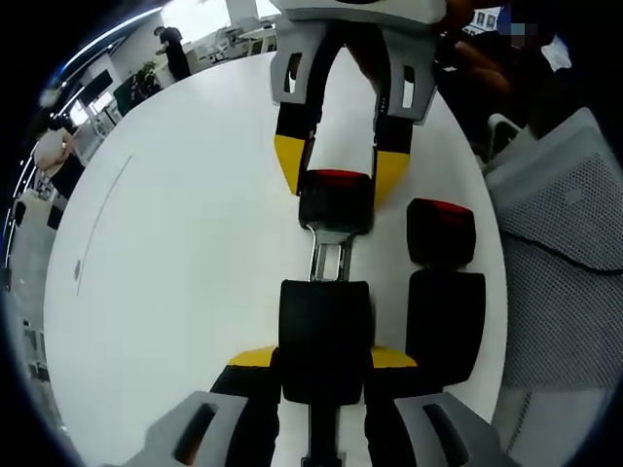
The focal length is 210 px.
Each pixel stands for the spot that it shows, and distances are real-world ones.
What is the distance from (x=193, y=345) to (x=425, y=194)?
0.756 ft

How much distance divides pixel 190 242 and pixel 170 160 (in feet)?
0.486

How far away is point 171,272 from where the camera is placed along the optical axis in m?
0.146

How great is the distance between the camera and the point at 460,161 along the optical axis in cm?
17.7

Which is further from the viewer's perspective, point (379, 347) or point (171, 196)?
point (171, 196)

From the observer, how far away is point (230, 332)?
0.420ft

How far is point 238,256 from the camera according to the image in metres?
0.148

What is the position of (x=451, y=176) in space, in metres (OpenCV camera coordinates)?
(0.131, -0.071, 0.168)

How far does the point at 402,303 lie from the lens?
13.0cm

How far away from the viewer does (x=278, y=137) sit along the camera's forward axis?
118 mm

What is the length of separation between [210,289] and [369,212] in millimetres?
131

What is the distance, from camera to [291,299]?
0.342 feet

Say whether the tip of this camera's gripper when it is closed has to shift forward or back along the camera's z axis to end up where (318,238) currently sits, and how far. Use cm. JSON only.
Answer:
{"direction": "forward", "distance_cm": 2.6}

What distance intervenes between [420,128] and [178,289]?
0.301 meters

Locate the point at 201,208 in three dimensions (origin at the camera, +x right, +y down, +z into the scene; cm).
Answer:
(-11.2, -3.6, 16.7)

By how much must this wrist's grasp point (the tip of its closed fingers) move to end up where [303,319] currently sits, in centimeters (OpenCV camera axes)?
(-1.2, -2.2, -1.5)

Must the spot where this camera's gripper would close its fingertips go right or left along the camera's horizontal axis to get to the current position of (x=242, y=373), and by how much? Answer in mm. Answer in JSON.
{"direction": "left", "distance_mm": 36}

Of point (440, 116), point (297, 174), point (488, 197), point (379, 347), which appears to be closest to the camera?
point (379, 347)

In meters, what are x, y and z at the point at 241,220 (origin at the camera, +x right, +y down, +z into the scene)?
(-0.064, -0.022, 0.159)

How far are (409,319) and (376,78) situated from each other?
15.5 centimetres

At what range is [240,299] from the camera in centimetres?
13.6

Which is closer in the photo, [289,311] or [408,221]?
[289,311]

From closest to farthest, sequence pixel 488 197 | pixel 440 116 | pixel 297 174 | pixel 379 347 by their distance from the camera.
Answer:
pixel 379 347 < pixel 297 174 < pixel 488 197 < pixel 440 116

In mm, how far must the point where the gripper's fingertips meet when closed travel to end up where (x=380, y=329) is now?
37

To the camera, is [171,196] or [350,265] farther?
[171,196]

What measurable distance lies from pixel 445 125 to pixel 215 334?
33.8 cm

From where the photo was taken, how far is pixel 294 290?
0.346ft
